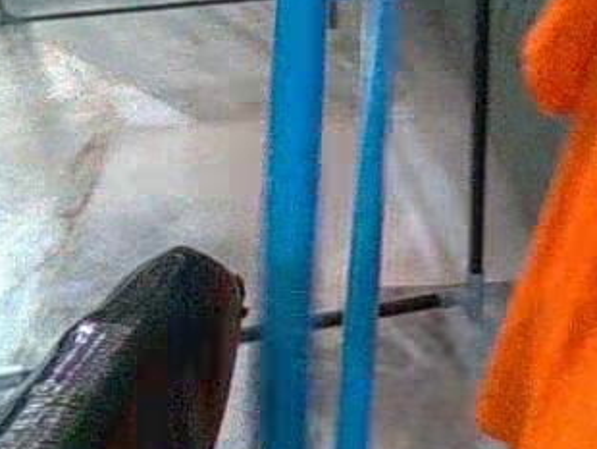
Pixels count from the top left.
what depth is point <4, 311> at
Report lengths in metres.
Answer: 0.928 metres
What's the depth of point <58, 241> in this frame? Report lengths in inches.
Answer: 38.7 inches
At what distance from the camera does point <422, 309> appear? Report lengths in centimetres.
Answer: 87.5 centimetres
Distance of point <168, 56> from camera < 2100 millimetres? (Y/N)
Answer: Y
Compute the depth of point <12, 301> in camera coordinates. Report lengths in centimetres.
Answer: 93.7 centimetres
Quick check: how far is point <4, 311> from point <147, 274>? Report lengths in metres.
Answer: 0.896 metres
